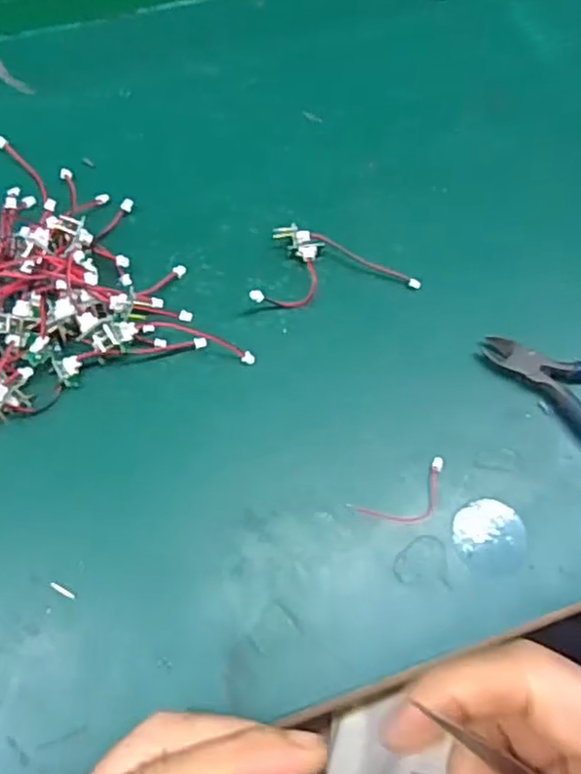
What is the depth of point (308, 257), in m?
0.309
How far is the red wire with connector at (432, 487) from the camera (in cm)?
27.8
